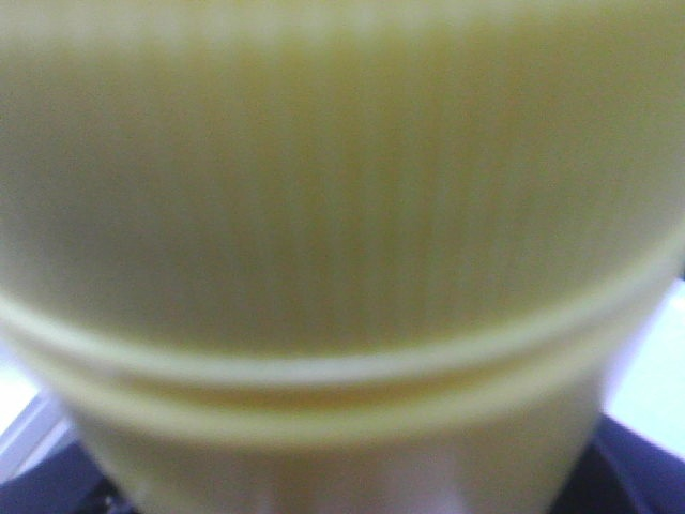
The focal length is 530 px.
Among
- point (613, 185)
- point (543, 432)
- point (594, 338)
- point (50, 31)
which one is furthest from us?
point (594, 338)

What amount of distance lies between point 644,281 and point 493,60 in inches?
5.38

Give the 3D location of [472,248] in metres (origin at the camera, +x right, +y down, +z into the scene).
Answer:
(0.043, 0.001, 0.169)

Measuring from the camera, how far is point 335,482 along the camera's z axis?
10.6 centimetres

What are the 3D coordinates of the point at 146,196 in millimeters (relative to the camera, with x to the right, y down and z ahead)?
(-59, -15, 161)

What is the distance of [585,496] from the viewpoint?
62mm

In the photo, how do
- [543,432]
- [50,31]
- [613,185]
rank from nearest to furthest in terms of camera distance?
[543,432]
[50,31]
[613,185]

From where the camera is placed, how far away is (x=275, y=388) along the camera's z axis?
94 millimetres

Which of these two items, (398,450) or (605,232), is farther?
(605,232)

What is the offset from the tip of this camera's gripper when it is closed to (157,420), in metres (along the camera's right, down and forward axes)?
(-0.049, 0.013, 0.019)

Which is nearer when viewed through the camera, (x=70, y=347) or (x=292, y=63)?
(x=292, y=63)

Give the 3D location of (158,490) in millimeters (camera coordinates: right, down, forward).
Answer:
(-23, 31, 68)

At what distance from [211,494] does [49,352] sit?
14.0 centimetres

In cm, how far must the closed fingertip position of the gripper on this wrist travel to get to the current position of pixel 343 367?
5.8

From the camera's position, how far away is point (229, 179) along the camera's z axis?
160 millimetres

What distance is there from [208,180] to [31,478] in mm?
93

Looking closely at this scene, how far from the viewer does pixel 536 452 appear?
75mm

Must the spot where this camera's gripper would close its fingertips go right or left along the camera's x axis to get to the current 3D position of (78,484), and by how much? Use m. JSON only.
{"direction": "left", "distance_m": 0.045}

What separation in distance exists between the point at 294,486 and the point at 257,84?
111 millimetres

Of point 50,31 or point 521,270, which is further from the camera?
point 521,270

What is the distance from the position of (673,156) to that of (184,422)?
6.59 inches

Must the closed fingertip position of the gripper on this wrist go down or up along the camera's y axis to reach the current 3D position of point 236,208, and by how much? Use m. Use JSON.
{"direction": "up", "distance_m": 0.043}

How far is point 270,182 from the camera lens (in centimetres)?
15.9

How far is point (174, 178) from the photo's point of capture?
160 mm

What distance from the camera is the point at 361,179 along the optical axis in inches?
6.25

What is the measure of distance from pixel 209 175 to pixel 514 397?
10.8cm

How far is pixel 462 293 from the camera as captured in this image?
0.573 feet
